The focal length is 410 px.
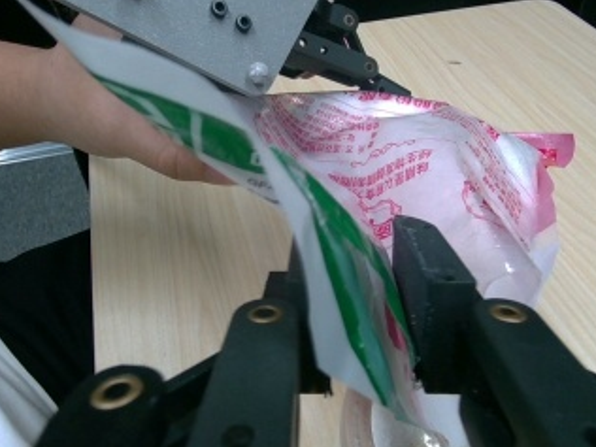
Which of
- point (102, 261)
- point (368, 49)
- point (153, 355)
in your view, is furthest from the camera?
point (368, 49)

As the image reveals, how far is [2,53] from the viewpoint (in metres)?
0.22

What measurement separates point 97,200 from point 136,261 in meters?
0.07

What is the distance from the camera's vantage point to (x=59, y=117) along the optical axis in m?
0.21

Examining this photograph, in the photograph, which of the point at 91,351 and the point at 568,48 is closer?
the point at 91,351

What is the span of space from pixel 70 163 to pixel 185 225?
1.11 m

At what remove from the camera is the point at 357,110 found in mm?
153

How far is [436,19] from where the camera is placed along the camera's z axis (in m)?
0.50

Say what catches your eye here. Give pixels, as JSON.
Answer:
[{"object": "bag", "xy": [417, 159]}]

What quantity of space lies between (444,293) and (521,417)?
0.085 feet

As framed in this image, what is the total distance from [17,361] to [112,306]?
9.8cm

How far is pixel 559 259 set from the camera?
28.8 centimetres

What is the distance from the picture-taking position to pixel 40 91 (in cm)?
21.4

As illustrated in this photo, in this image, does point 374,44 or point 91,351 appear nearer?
point 91,351

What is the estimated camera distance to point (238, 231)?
12.24 inches

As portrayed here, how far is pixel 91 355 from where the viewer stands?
0.33 m

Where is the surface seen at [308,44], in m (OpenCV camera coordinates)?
(0.005, -0.076, 0.173)

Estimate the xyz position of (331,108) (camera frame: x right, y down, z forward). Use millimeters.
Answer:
(13, -44, 156)
